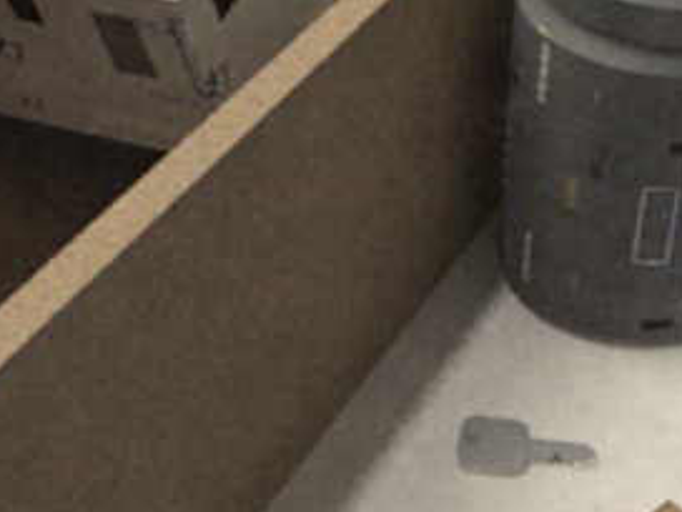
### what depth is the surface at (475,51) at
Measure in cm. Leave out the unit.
45.0

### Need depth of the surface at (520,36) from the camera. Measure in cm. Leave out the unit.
42.9

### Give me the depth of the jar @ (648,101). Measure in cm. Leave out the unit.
40.4

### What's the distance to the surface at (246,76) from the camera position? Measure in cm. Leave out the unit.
42.6

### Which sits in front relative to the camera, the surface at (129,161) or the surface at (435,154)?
surface at (435,154)

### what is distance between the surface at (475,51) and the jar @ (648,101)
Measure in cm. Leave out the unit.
6.5

